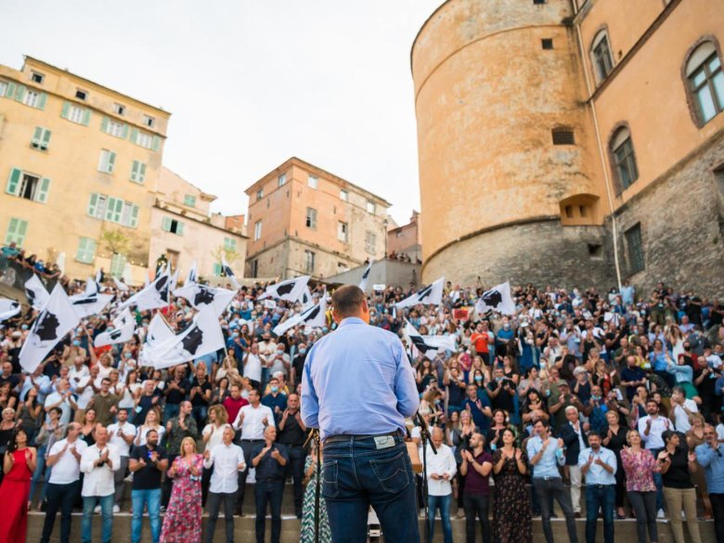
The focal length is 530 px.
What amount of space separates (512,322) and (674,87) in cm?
1252

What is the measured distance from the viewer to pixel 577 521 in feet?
29.7

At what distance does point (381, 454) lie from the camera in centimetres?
277

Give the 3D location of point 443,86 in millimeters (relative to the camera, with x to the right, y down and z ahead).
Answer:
(4850, -11031, 31688)

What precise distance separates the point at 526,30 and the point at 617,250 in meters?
13.4

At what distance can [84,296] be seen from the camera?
15.3m

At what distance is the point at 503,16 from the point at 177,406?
28051 mm

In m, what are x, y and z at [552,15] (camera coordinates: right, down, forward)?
(10.50, -14.10, 29.20)

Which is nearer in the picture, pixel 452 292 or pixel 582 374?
pixel 582 374

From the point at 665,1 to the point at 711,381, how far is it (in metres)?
17.3

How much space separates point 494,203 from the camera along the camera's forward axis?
27391 millimetres

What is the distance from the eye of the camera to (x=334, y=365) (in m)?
2.98

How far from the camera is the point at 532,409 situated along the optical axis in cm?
1017

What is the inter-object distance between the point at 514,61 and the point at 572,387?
874 inches

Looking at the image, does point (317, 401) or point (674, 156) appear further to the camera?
point (674, 156)

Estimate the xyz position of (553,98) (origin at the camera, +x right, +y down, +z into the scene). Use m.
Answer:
(9.95, -8.96, 27.55)

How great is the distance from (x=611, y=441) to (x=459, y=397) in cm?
295

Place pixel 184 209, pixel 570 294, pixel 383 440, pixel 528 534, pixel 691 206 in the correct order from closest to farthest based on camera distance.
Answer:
pixel 383 440 < pixel 528 534 < pixel 691 206 < pixel 570 294 < pixel 184 209

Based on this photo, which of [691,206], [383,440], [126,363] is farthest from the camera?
[691,206]

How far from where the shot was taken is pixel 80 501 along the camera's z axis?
9.47 m

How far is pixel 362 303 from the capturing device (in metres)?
3.29

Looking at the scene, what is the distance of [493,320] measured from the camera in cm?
1841

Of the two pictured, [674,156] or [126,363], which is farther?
[674,156]
